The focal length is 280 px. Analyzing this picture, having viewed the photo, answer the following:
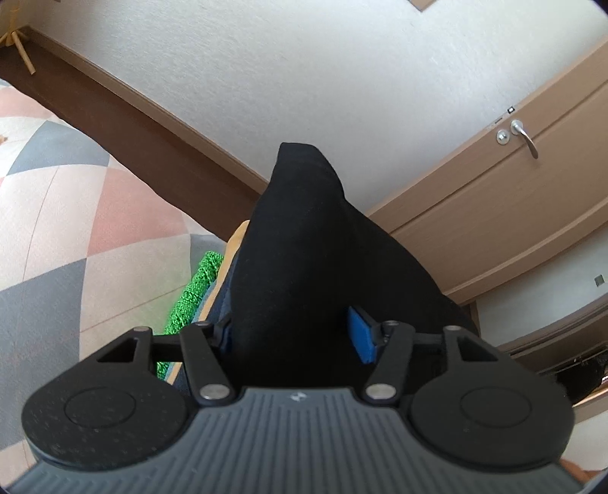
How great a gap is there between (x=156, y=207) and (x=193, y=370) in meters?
0.294

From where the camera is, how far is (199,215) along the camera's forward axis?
101.5 centimetres

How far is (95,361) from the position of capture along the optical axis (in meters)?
0.062

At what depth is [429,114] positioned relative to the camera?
0.861 meters

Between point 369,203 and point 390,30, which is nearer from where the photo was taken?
point 390,30

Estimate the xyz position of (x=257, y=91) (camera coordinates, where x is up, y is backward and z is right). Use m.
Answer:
(0.566, -0.907, -0.177)

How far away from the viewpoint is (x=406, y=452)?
0.041 meters

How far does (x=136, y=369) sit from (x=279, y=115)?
1.053 metres

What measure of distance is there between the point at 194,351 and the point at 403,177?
1.138 metres

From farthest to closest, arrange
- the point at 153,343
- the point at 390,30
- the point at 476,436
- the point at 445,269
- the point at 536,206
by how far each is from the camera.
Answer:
the point at 445,269 > the point at 536,206 > the point at 390,30 > the point at 153,343 > the point at 476,436

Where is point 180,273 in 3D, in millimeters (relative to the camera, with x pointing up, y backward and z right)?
(-29, -285, -136)

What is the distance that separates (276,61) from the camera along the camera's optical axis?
2.665 feet

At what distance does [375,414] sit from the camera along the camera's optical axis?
5.3cm

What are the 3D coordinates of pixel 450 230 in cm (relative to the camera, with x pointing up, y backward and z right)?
(6.6, -107.2, 61.1)

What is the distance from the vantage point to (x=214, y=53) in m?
0.799

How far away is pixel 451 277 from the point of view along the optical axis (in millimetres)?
1272

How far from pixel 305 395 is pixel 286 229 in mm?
89

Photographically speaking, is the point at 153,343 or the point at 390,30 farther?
the point at 390,30

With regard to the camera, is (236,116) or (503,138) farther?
(236,116)

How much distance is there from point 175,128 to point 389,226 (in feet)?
3.302

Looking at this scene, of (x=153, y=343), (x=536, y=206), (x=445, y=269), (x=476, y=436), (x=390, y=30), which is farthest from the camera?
(x=445, y=269)

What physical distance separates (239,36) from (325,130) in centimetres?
48.0

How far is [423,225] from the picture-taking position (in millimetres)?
1084
